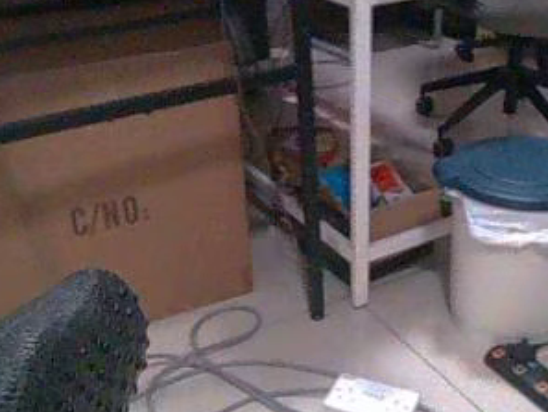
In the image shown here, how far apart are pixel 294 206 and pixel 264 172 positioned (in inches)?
5.09

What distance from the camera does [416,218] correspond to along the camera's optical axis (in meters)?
1.434

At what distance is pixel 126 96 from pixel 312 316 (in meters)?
0.524

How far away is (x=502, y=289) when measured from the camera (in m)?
1.232

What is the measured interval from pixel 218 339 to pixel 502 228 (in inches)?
21.27

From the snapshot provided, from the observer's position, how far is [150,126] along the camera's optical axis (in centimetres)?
124.9

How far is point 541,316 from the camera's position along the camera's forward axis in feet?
4.129

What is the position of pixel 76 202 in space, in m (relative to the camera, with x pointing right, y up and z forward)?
(-0.321, 0.005, 1.252)

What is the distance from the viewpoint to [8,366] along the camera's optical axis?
73mm

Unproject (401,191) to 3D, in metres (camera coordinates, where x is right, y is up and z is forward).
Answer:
(0.252, 0.028, 1.480)

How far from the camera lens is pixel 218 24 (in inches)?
47.85

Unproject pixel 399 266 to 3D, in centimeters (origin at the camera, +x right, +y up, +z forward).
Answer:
(25.7, -12.5, 152.5)

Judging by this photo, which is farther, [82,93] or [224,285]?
[224,285]

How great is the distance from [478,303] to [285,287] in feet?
1.296

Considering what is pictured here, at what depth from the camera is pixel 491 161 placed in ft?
4.044

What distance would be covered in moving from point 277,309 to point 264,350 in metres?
0.119

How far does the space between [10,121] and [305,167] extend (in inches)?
18.33

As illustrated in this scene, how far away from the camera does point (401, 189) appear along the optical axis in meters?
1.480

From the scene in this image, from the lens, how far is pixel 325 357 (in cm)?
130.0
